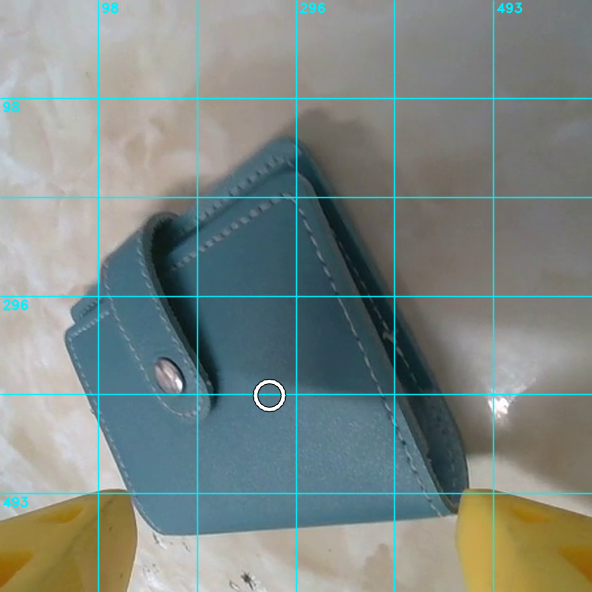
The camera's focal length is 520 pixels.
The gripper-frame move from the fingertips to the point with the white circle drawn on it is 0.6 cm left, 1.2 cm up and 2.1 cm forward.
